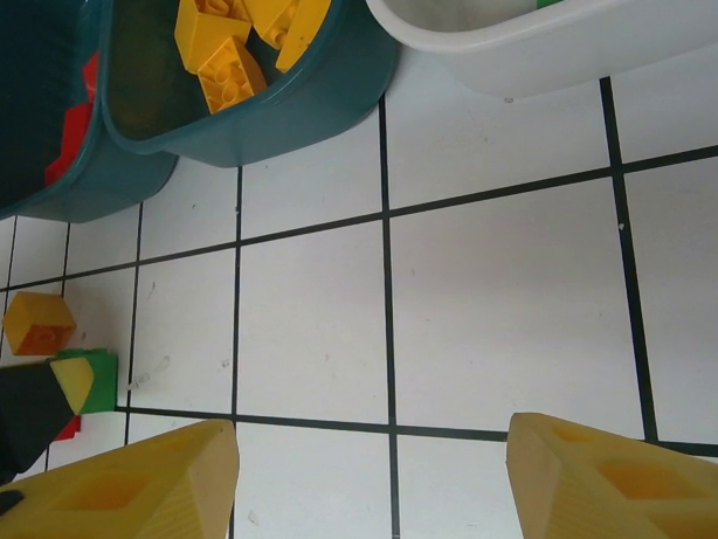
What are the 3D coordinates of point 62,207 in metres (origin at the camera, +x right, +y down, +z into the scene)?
(-0.197, -0.041, 0.305)

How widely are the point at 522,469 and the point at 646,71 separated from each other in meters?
0.164

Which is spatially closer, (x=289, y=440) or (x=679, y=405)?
(x=679, y=405)

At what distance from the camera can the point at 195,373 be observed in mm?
278

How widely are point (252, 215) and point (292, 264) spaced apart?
45 millimetres

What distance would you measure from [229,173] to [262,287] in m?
0.080

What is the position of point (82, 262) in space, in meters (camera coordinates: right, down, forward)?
(-0.220, -0.006, 0.366)

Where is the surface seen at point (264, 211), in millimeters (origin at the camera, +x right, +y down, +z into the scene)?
(-54, -34, 268)

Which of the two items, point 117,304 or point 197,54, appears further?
point 117,304

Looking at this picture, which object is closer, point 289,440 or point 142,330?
point 289,440

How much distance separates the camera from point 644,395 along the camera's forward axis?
0.159m

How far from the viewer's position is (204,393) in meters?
0.272

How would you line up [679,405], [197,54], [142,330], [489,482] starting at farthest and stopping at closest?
[142,330], [197,54], [489,482], [679,405]

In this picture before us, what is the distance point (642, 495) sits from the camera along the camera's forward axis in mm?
70

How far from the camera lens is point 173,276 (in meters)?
0.303

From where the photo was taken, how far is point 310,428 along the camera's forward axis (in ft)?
0.753

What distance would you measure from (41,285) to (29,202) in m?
0.143

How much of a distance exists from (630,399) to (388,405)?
97 millimetres

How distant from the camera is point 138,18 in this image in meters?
0.273

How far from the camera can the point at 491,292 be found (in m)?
0.193

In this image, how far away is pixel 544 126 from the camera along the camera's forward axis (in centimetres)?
19.1

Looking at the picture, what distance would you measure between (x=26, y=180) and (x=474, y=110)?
0.343m

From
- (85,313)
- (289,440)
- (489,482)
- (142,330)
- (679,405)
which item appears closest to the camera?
(679,405)
